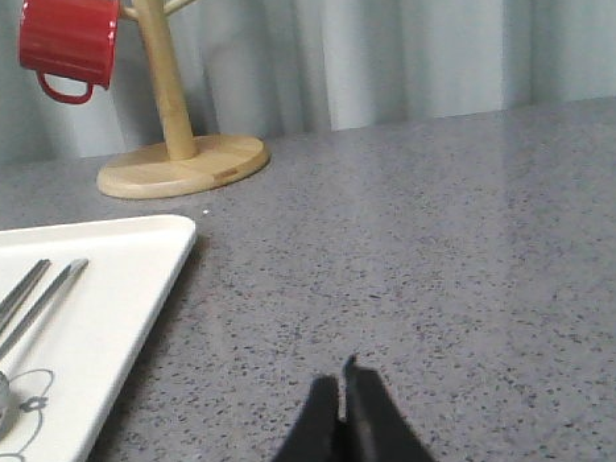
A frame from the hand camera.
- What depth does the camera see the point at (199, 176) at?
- 52.9 centimeters.
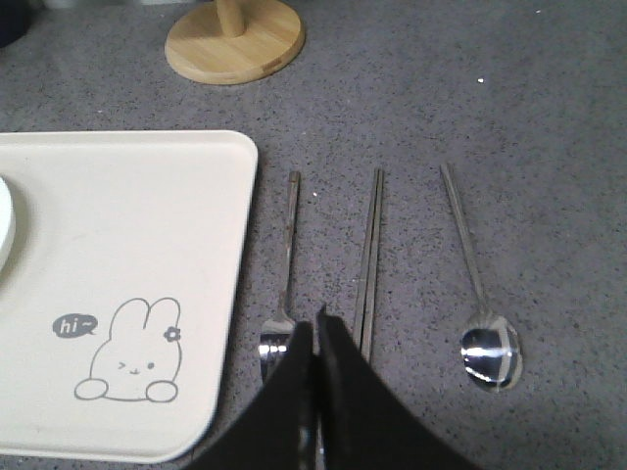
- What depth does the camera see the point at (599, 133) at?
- 40.4 centimeters.
